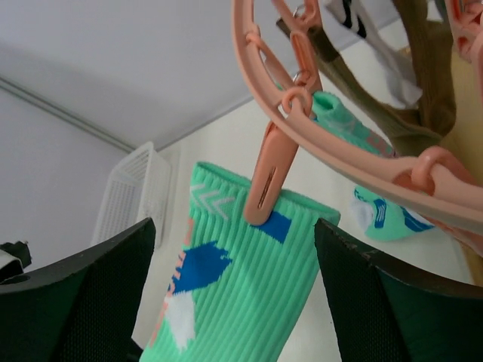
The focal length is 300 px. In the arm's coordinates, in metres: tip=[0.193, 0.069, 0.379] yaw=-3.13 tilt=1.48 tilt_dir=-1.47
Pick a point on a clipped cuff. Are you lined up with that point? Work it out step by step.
Clipped cuff: pixel (219, 188)
Where the gripper would land, going straight down: (267, 240)
Gap right in the picture ~ -0.009 m
Gap up in the picture ~ 0.022 m
Picture right, in the arm's axes = (cos(yaw), sin(yaw)) = (cos(-3.13), sin(-3.13)) = (-1.000, -0.012)
Picture up, in the arm's axes = (-sin(yaw), cos(yaw)) = (0.012, -1.000)
Move = gap right * picture right + gap up * picture up = -0.009 * (-1.000, -0.012) + 0.022 * (0.012, -1.000) = (0.009, -0.022) m
Goal = tip + move = (0.193, 0.069) + (0.009, -0.022) = (0.202, 0.047) m
Distance to move = sqrt(0.009**2 + (-0.022)**2) = 0.024 m
Lined up (within 0.02 m)? 0.024 >= 0.02, so no
